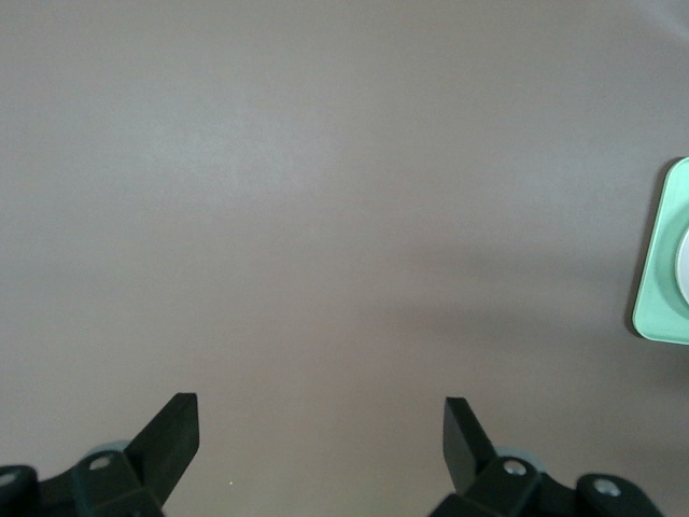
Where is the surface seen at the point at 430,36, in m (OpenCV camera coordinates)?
(0.112, -0.310, 0.566)

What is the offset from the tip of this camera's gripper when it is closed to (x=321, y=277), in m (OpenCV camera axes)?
(-0.029, -0.041, 0.453)

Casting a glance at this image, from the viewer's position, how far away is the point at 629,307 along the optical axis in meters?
0.610

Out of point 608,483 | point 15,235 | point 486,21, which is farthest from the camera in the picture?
point 15,235

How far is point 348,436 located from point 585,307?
0.408 meters

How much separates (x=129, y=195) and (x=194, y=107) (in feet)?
0.526

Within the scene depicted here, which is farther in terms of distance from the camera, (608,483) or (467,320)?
(467,320)

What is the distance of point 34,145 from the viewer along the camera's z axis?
601 millimetres

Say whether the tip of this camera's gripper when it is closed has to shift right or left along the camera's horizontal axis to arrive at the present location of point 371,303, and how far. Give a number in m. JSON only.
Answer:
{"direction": "right", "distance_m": 0.046}

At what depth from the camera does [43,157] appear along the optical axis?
0.603 m

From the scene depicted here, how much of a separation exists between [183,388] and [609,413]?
0.658 m

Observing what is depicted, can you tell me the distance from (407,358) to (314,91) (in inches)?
16.13

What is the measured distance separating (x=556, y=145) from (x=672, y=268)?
24.6 cm

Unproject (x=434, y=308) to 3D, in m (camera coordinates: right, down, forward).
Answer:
(0.128, 0.067, 0.618)

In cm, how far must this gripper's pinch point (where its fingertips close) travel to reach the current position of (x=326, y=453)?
54.7

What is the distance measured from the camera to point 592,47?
0.563 m

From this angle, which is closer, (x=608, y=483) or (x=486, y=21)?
(x=608, y=483)

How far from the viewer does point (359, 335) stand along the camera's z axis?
2.058 feet

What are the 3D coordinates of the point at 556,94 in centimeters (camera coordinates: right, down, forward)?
(28.8, -23.3, 57.2)

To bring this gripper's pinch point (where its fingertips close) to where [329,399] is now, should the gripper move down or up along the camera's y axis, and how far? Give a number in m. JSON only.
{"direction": "down", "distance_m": 0.147}

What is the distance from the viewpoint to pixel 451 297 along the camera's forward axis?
615 mm

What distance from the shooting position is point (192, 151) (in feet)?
1.957

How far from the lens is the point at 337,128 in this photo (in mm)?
587

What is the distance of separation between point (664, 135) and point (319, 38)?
498 mm

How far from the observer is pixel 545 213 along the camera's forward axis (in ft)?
1.953

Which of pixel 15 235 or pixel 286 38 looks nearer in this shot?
pixel 286 38

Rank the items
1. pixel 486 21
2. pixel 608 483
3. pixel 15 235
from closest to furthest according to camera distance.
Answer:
pixel 608 483
pixel 486 21
pixel 15 235
